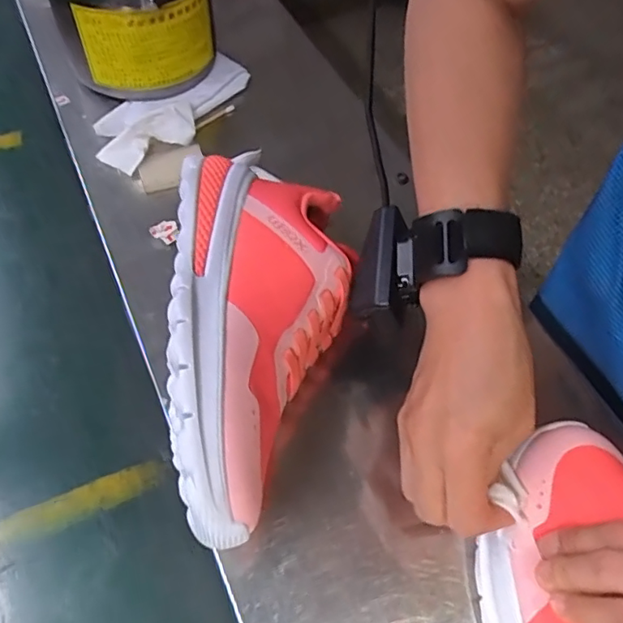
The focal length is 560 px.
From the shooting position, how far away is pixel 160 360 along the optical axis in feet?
1.20

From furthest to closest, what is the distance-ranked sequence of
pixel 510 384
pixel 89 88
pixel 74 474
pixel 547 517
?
pixel 89 88 > pixel 74 474 > pixel 547 517 > pixel 510 384

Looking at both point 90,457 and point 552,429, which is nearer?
point 552,429

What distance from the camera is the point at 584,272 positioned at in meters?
0.52

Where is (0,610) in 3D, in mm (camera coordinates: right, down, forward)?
(-172, 165, 311)

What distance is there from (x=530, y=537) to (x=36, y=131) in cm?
52.7

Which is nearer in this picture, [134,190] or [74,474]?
[74,474]

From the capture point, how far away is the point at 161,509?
1.136ft

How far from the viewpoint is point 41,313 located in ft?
1.37

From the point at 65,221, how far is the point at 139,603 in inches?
12.22

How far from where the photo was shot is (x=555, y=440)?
12.46 inches

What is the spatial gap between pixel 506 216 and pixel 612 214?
28.0 centimetres

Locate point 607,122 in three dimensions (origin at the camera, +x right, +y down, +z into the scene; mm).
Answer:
(881, -563, 1639)

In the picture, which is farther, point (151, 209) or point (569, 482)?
point (151, 209)

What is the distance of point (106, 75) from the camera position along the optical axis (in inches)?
18.55

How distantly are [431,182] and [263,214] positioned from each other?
0.339 ft

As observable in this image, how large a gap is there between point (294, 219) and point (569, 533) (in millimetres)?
227

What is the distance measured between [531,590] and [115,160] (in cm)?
41.7

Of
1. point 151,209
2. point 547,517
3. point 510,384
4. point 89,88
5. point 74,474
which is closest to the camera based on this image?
point 510,384

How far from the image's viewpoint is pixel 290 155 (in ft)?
1.61

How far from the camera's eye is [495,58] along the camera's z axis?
0.28 m

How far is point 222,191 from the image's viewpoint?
0.34m

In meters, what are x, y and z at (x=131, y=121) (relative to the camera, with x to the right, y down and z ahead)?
(-0.154, -0.162, 0.468)
